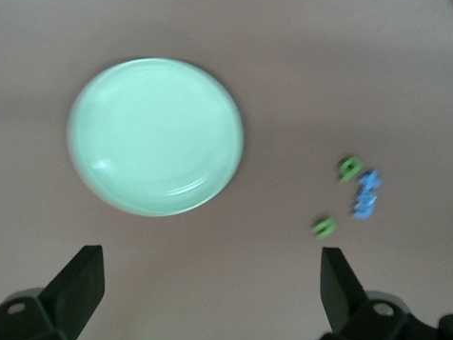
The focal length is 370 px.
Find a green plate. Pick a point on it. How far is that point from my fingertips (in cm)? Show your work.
Where the fingertips would meet: at (212, 267), depth ≈ 16.4 cm
Green plate: at (154, 132), depth ≈ 46.2 cm
Ahead = object depth - fingertip depth = 46.2 - 16.4 = 29.8 cm
Right of the fingertips ≈ -9.1 cm
Down from the fingertips ≈ -5.6 cm
Straight-line distance = √(ahead² + right² + down²) = √(29.8² + (-9.1)² + (-5.6)²) = 31.7 cm
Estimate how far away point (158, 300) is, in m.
0.549
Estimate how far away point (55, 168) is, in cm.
47.2
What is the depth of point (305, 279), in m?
0.558
